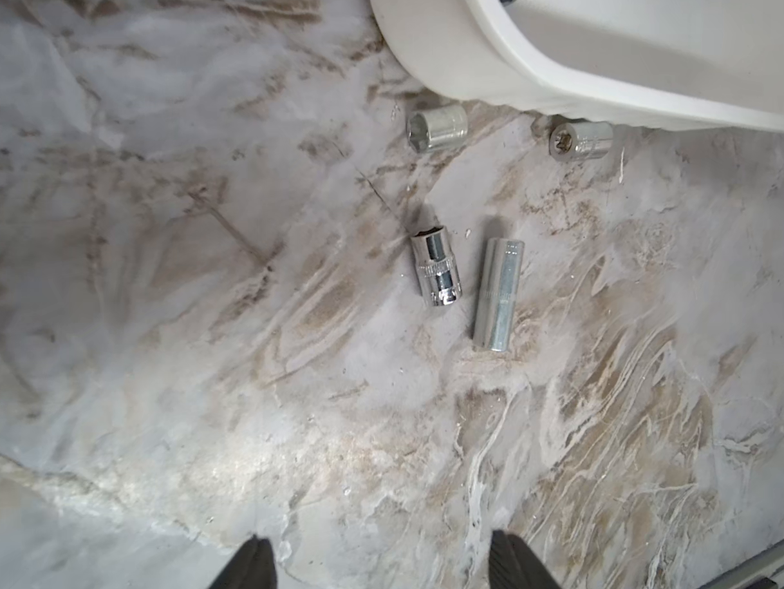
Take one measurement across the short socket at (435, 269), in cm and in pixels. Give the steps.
Real size ≈ 3.0 cm
Opposite edges: (425, 231), (446, 305)
Size in the image = √((446 − 425)² + (305 − 231)²) = 77 px
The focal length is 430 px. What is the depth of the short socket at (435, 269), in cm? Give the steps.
Distance = focal length × real size ÷ size in the image = 430 × 3.0 ÷ 77 = 16.8 cm
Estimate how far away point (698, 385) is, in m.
0.31
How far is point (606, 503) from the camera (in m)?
0.28
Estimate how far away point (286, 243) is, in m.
0.16
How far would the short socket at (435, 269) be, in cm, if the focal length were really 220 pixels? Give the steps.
Distance = focal length × real size ÷ size in the image = 220 × 3.0 ÷ 77 = 8.6 cm
